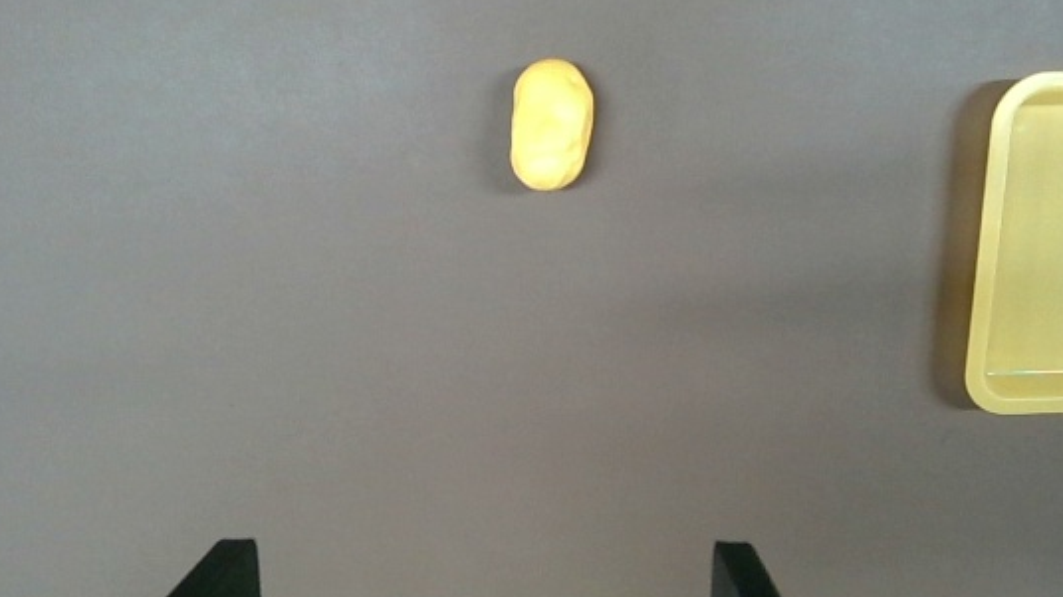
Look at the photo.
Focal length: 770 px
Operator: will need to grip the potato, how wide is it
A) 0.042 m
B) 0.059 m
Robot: B
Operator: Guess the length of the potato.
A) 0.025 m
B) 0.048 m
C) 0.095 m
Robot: C
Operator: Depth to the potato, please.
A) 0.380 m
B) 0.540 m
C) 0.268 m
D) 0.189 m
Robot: B
